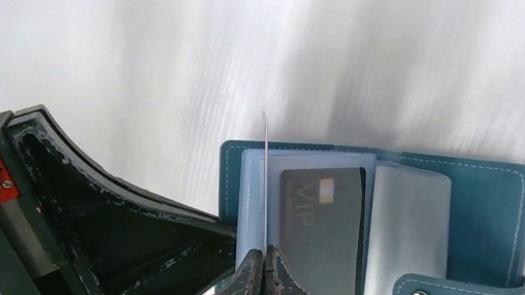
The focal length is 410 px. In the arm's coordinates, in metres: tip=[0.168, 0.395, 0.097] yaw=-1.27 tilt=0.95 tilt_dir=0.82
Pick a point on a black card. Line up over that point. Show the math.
Black card: at (321, 219)
Spot straight below the gripper: (305, 245)
Error right in the picture ≈ 0.003 m
Error up in the picture ≈ 0.011 m
Picture right, in the arm's axes = (cos(yaw), sin(yaw)) = (cos(-1.27), sin(-1.27)) = (0.296, -0.955)
Picture up, in the arm's axes = (-sin(yaw), cos(yaw)) = (0.955, 0.296)
Move = error right · picture right + error up · picture up = 0.003 · (0.296, -0.955) + 0.011 · (0.955, 0.296) = (0.011, 0.000) m
New position = tip + move = (0.168, 0.395) + (0.011, 0.000) = (0.179, 0.395) m
Length of the move = √(0.011² + 0.000²) = 0.011 m
Lined up already (within 0.02 m)? 0.011 < 0.02, so yes
